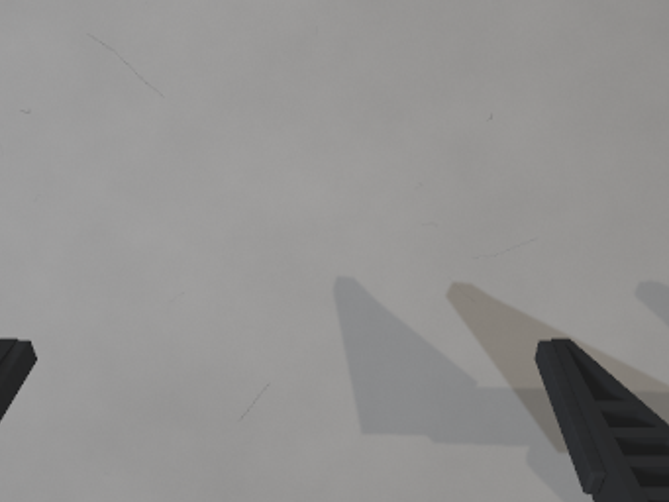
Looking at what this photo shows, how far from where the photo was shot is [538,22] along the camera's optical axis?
0.185 metres

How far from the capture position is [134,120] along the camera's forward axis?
204 mm

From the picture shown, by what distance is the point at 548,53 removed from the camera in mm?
185

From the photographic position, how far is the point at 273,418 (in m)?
0.207

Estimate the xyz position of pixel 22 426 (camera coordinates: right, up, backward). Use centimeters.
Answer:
(-11.0, -6.2, -22.0)

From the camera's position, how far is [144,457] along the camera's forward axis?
0.215m

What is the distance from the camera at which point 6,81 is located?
20.9cm

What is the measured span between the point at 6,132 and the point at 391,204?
0.432 ft

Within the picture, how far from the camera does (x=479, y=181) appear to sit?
19.1 centimetres

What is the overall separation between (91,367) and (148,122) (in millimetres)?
86

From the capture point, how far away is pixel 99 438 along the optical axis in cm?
21.6

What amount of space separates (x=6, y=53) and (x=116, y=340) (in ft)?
0.334

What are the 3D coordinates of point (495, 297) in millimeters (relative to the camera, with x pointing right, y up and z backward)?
(52, -15, -194)

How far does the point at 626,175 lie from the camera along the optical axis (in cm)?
18.5

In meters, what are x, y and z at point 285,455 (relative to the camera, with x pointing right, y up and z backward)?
(-0.016, -0.070, -0.208)
